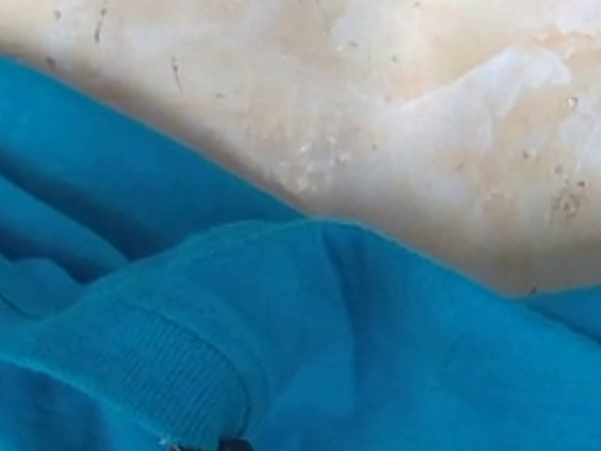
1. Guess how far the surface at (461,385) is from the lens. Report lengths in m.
0.19 metres, roughly.
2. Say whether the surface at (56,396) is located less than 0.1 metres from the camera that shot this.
no
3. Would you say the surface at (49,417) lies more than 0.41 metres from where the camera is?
no
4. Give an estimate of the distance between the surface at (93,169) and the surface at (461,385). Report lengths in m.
Estimated: 0.10 metres.
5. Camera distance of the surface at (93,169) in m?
Somewhere near 0.21 metres.
